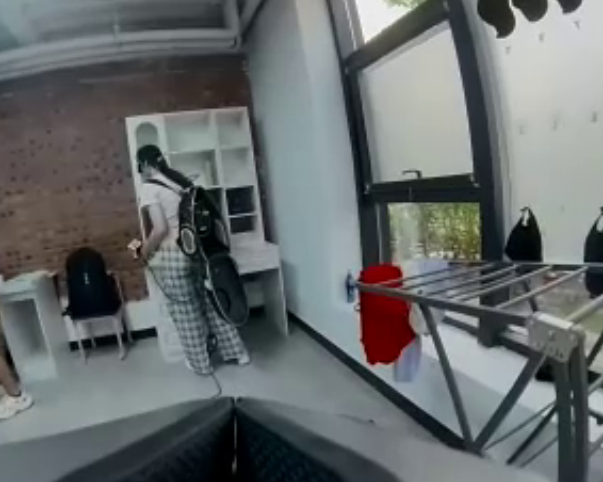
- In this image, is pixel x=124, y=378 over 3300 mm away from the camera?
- no
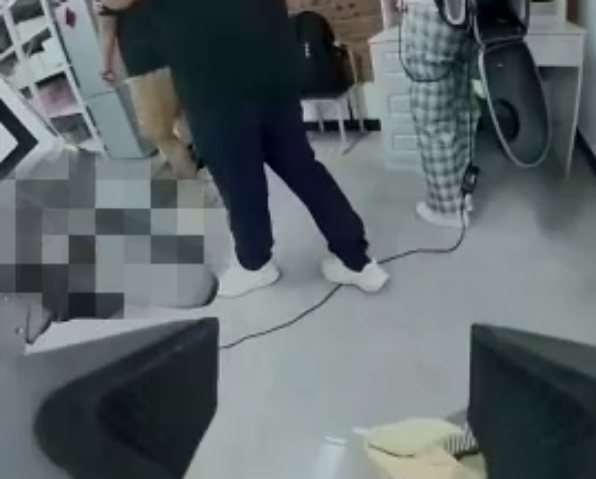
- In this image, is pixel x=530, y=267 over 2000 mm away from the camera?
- no
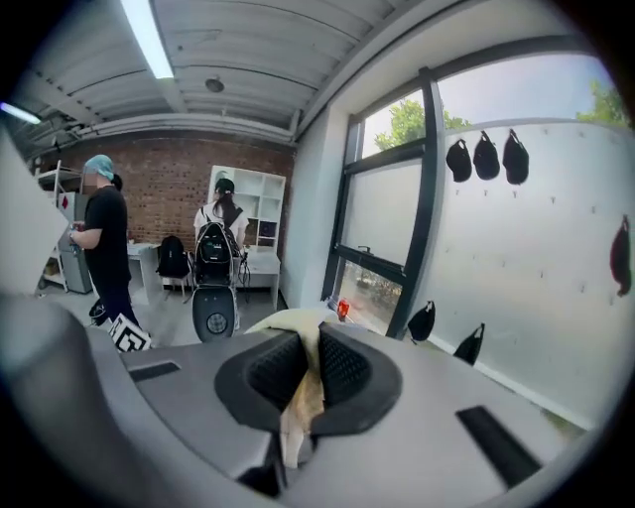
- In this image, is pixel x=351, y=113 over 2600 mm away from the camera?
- no
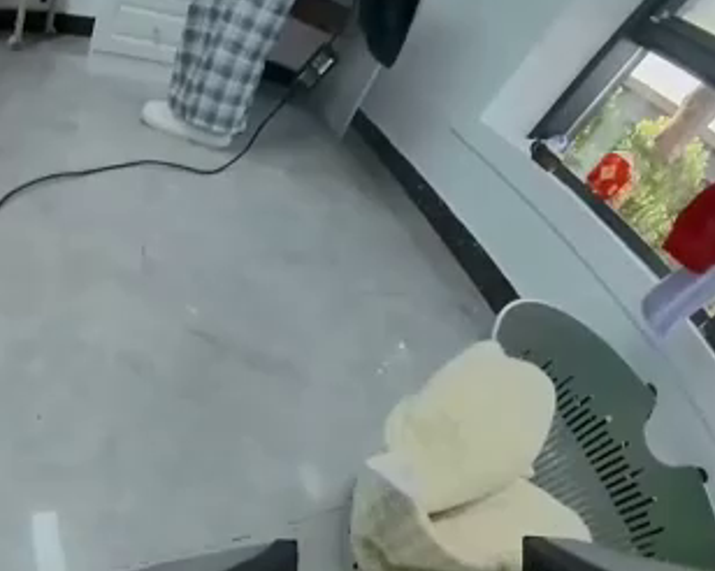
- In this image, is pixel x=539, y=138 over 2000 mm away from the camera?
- no
